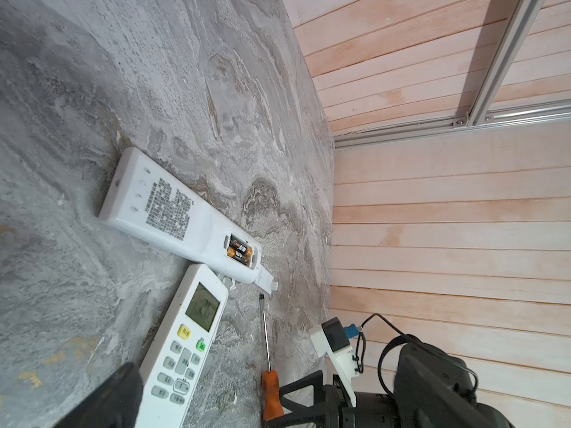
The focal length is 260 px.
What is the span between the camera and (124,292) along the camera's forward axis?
0.543 ft

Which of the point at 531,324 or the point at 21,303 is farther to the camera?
the point at 531,324

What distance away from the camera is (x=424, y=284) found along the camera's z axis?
74.8 centimetres

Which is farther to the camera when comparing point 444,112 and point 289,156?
point 444,112

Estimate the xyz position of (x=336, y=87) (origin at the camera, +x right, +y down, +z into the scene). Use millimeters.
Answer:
(126, -303, 695)

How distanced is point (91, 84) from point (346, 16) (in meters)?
0.520

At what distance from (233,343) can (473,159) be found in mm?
807

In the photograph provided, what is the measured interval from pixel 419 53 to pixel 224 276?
24.49 inches

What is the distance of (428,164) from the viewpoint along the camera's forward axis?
813 mm

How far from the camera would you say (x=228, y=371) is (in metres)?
0.272

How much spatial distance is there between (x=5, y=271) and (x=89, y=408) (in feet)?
0.305

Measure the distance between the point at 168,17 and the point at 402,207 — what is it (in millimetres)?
757

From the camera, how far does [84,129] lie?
14.6 cm

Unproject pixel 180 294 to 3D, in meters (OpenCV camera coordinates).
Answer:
(-0.084, 0.060, 0.198)

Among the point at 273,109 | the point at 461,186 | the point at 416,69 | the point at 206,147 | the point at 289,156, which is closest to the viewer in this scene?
the point at 206,147

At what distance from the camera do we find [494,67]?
57.5 cm

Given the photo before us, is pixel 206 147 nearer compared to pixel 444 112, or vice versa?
pixel 206 147

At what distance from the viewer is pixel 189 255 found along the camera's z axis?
0.203 metres

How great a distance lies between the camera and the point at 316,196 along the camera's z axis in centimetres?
63.0

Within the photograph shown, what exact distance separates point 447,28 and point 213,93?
53.5cm

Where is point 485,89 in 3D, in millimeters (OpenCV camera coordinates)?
(448, -261, 636)

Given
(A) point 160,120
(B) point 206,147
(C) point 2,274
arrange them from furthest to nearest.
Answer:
(B) point 206,147, (A) point 160,120, (C) point 2,274

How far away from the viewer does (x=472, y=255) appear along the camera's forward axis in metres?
0.726
